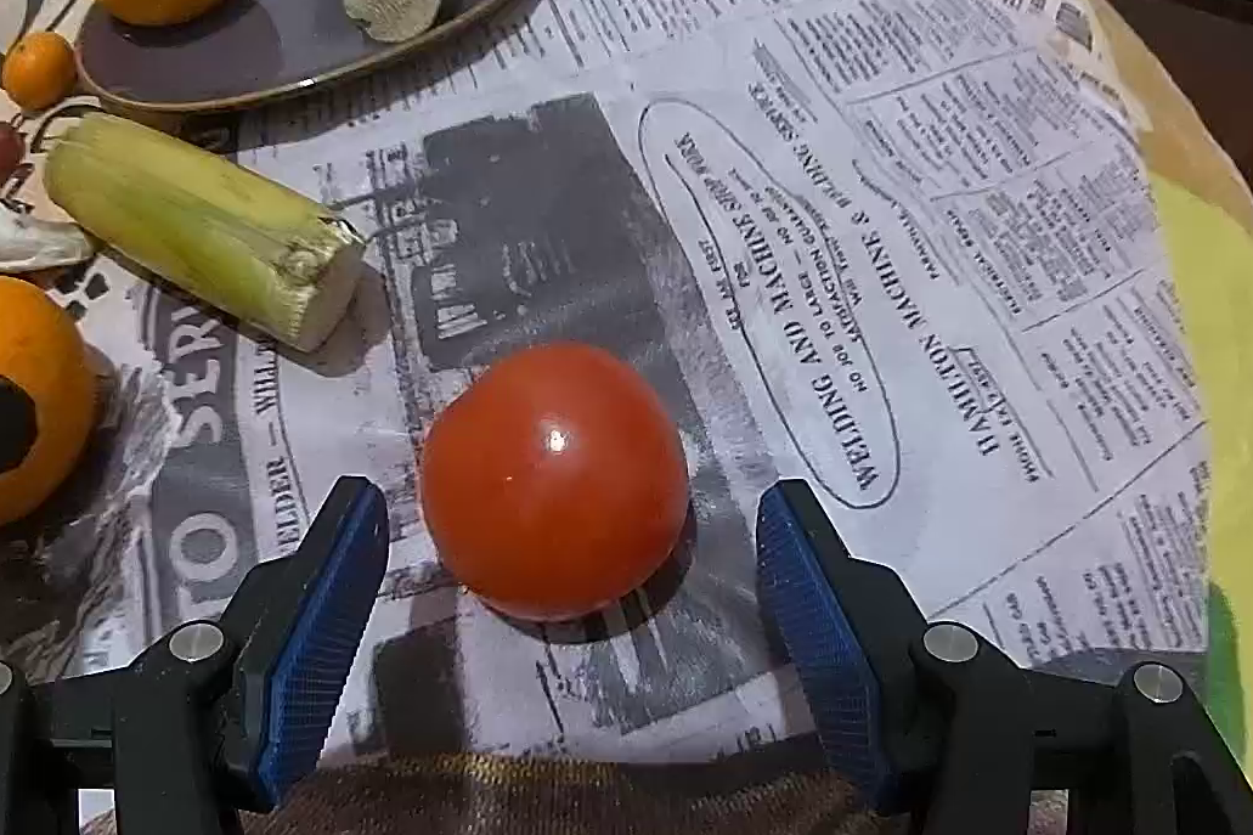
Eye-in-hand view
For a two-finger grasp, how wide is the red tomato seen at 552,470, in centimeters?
4.6 centimeters

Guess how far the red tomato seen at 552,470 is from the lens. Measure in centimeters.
11.7 centimeters

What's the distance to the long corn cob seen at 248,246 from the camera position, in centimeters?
15.5 centimeters

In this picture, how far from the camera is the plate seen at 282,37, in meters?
0.249 meters

